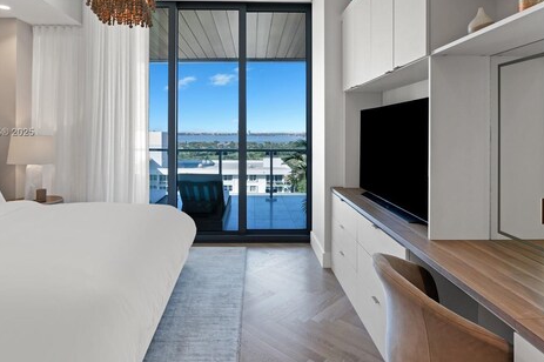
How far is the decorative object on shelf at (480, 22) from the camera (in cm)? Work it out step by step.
Edges: (467, 32), (489, 15)
True size ≈ 11.7 cm
Size in the image = sqrt((489 - 467)^2 + (32 - 15)^2) = 28 px
Focal length ≈ 360 px
Distance from the camera = focal length * true size / size in the image = 360 * 11.7 / 28 = 150.4 cm
